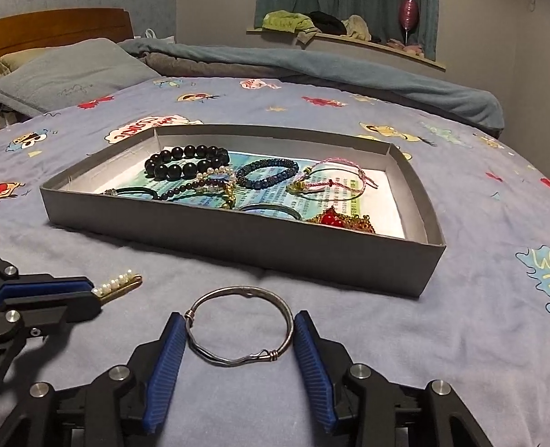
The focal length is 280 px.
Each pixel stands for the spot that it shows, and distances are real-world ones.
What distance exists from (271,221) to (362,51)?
2.332 m

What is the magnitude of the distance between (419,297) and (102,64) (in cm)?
125.5

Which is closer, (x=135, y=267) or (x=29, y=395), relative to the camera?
(x=29, y=395)

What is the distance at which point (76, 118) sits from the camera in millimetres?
494

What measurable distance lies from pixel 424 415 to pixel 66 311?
15.4 centimetres

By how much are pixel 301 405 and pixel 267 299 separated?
0.187 feet

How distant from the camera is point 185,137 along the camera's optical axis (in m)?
0.327

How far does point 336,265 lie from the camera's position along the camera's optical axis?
0.457 feet

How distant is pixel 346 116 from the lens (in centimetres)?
57.0

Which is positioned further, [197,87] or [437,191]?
[197,87]

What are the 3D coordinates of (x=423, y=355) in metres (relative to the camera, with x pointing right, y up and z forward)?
(0.071, -0.058, 0.106)

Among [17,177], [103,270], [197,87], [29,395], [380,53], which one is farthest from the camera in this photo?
[380,53]

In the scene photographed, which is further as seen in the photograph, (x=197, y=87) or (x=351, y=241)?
(x=197, y=87)

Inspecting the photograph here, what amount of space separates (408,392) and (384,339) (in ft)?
0.138

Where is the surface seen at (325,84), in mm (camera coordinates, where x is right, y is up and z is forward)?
(223, 576, 1045)

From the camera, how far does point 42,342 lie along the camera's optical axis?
0.098 metres

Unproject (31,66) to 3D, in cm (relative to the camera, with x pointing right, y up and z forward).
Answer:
(-81.7, 60.1, 58.4)

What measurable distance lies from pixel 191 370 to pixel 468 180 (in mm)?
422

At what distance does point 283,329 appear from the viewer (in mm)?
119

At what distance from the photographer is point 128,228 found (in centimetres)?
16.2

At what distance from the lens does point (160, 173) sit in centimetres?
25.6

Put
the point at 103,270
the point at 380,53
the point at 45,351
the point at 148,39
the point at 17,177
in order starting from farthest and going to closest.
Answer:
1. the point at 380,53
2. the point at 148,39
3. the point at 17,177
4. the point at 103,270
5. the point at 45,351

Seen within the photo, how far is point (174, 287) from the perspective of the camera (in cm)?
13.8
